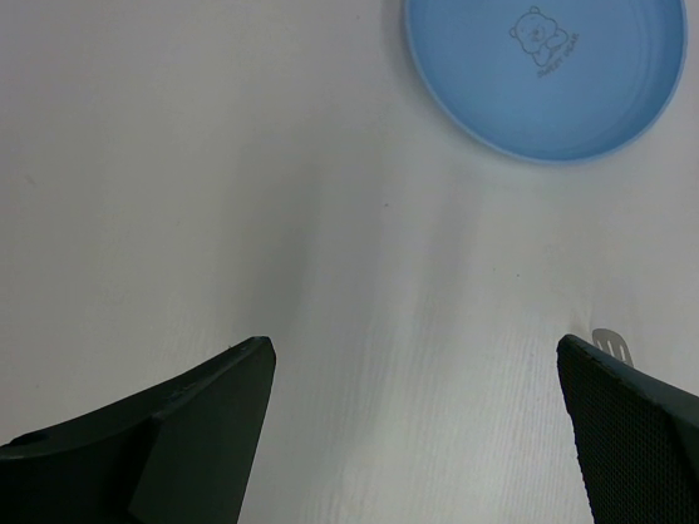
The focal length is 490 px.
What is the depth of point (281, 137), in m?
0.325
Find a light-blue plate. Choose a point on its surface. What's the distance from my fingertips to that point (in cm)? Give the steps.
Where the fingertips would meet: pixel (411, 348), depth: about 14.9 cm
Light-blue plate: pixel (554, 72), depth: about 34.8 cm
Ahead = object depth - fingertip depth = 34.8 - 14.9 = 19.9 cm
Right of the fingertips: about 10.3 cm
Down from the fingertips: about -17.2 cm
Straight-line distance = sqrt(ahead^2 + right^2 + down^2) = sqrt(19.9^2 + 10.3^2 + (-17.2)^2) = 28.2 cm
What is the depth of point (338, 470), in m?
0.321
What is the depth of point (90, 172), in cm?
31.0
